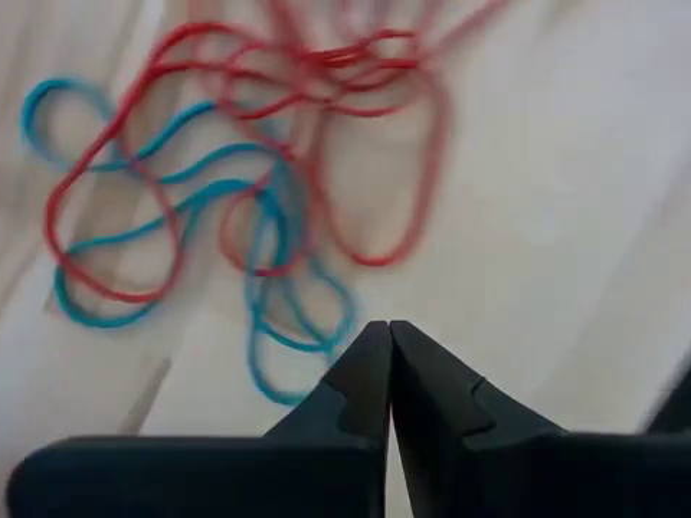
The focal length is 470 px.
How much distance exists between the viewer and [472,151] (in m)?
0.155

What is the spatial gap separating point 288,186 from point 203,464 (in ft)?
0.396

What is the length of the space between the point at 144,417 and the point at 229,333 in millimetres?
44

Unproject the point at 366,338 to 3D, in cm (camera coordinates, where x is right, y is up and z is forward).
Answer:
(0.4, -1.6, 9.3)

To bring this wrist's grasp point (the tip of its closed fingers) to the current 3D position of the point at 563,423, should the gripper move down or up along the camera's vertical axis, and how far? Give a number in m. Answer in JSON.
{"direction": "down", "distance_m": 0.047}

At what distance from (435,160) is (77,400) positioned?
0.146 metres

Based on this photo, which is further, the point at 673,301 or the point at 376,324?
the point at 673,301

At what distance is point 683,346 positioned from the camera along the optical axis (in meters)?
0.186

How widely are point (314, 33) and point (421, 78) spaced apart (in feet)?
0.116

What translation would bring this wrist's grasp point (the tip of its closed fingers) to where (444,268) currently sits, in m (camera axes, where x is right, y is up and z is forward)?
(0.023, 0.017, 0.055)

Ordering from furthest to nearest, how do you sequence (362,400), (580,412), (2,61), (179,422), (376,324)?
(580,412)
(179,422)
(2,61)
(376,324)
(362,400)

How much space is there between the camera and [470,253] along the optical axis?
16.4 centimetres

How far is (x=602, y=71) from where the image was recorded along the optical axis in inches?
6.05

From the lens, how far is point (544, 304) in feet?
0.567

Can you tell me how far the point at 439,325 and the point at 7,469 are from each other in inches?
6.30

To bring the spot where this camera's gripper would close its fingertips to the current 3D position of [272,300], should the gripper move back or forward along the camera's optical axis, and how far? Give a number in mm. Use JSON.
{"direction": "forward", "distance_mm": 49}

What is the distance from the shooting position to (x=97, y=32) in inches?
5.21

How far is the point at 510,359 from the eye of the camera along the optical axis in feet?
0.579

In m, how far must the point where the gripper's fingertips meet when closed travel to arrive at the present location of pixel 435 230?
0.062

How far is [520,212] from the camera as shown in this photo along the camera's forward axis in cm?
16.2

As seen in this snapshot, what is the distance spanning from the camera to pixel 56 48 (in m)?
0.132

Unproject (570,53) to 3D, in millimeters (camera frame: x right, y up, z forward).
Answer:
(74, 67, 151)

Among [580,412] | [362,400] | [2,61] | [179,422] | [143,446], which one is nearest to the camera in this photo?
[143,446]

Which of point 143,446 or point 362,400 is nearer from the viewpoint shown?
point 143,446

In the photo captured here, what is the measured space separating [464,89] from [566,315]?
9.2cm

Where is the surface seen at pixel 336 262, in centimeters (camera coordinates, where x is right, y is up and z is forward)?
(-0.3, -0.1, 15.8)
